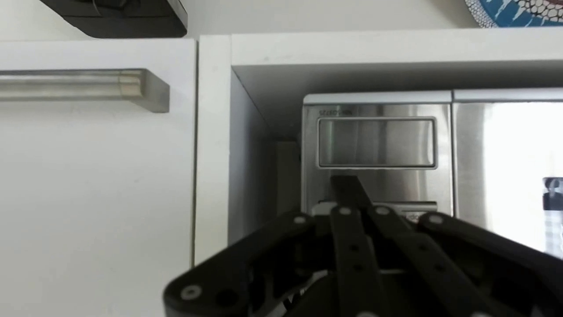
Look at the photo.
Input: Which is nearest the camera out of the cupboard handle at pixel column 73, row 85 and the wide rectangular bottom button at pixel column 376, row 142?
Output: The cupboard handle, I think.
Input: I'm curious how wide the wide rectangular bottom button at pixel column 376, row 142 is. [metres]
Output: About 0.03 m.
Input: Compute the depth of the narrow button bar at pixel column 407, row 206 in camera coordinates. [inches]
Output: It's about 7 in away.
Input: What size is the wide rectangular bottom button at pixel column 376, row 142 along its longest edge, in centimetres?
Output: Somewhere around 7 cm.
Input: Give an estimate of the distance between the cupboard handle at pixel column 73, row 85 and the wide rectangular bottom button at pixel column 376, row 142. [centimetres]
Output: Around 16 cm.
